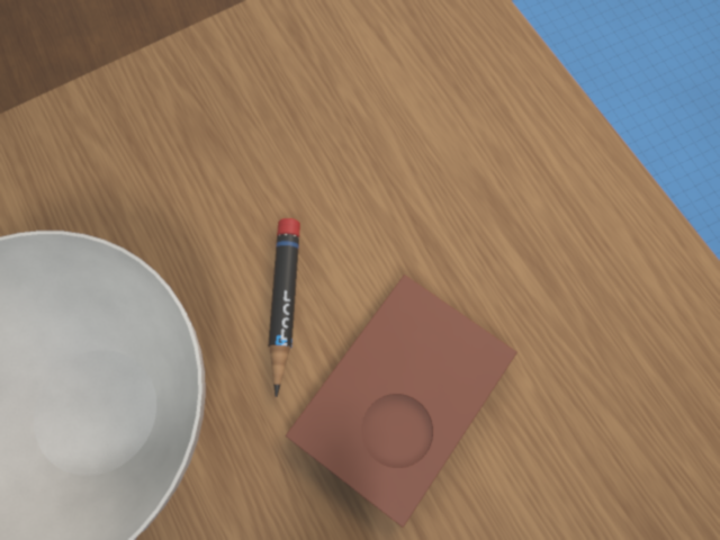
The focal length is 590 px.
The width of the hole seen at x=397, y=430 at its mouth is 40 millimeters.
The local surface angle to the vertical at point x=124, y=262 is 14°.
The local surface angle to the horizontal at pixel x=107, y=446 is 0°.
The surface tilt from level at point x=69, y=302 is 54°.
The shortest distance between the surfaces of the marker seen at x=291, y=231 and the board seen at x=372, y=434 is 17 millimeters.
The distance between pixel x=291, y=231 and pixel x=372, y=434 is 129 millimeters.
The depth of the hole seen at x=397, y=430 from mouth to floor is 4 millimeters.
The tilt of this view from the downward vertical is 17°.
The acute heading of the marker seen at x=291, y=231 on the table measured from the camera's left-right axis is 88°.
